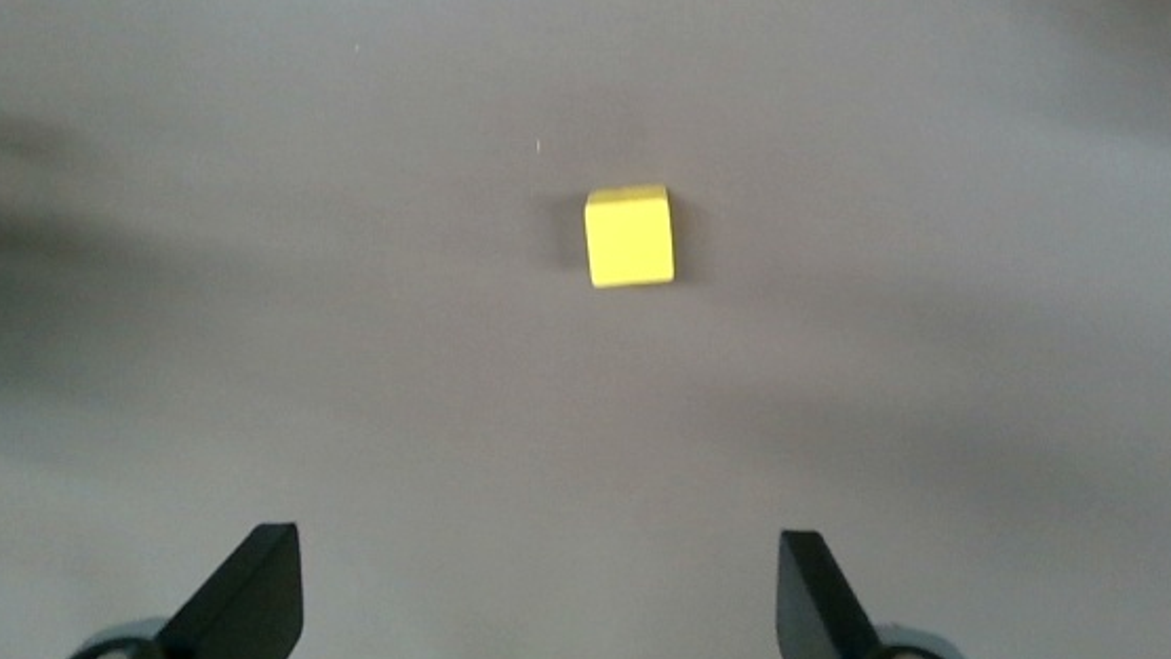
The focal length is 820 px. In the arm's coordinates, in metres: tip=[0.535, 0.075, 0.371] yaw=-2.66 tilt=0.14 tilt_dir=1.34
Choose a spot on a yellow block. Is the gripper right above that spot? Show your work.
Yellow block: at (630, 251)
Spot straight below the gripper: (627, 235)
Offset right in the image ~ 0.002 m
Offset up in the image ~ -0.010 m
Image right, in the arm's axes = (cos(yaw), sin(yaw)) = (cos(-2.66), sin(-2.66)) = (-0.886, -0.463)
Image up, in the arm's axes = (-sin(yaw), cos(yaw)) = (0.463, -0.886)
Move = offset right * image right + offset up * image up = 0.002 * (-0.886, -0.463) + (-0.010) * (0.463, -0.886) = (-0.006, 0.008) m
Target = tip + move = (0.535, 0.075) + (-0.006, 0.008) = (0.529, 0.083) m
Distance to move = sqrt((-0.006)**2 + 0.008**2) = 0.010 m
Lined up (within 0.02 m)? 0.010 < 0.02, so yes
